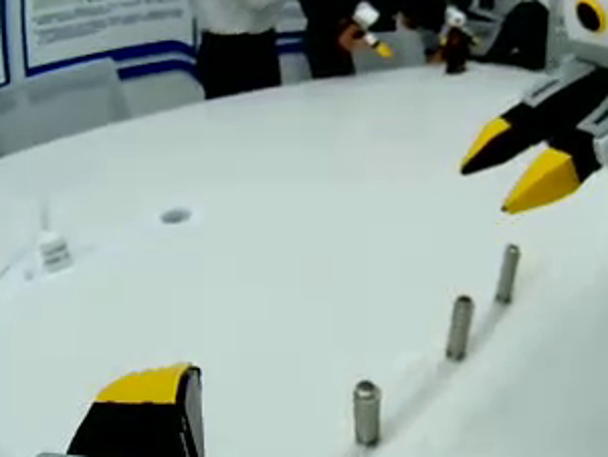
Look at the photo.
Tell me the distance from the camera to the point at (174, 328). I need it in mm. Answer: roughly 366 mm
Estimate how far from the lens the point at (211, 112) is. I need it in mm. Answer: roughly 1024 mm
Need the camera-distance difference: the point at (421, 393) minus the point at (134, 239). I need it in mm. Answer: roughly -213 mm
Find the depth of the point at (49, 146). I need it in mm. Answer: roughly 865 mm
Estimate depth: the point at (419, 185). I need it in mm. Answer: roughly 591 mm
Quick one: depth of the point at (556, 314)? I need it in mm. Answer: roughly 331 mm
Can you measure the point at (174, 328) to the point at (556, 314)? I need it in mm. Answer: roughly 340 mm
